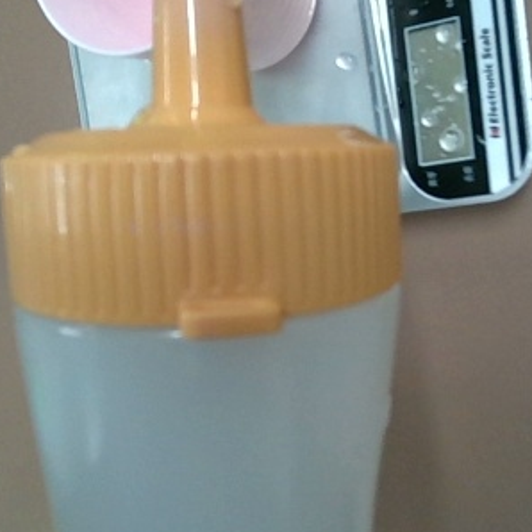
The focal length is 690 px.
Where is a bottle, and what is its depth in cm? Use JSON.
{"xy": [204, 254], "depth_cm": 7.2}
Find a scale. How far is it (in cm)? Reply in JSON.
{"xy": [411, 54], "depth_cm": 27.0}
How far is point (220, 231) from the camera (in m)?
0.072
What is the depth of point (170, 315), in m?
0.072
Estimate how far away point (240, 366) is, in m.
0.075
